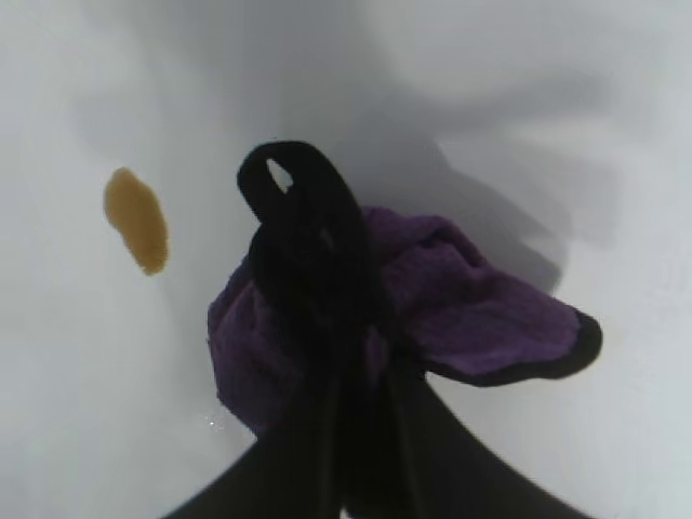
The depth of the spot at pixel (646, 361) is 17.8 cm.
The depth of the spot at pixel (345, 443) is 10.3 cm.
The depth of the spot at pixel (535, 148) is 17.2 cm.
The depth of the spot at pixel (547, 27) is 16.2 cm.
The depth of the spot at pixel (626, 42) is 15.7 cm.
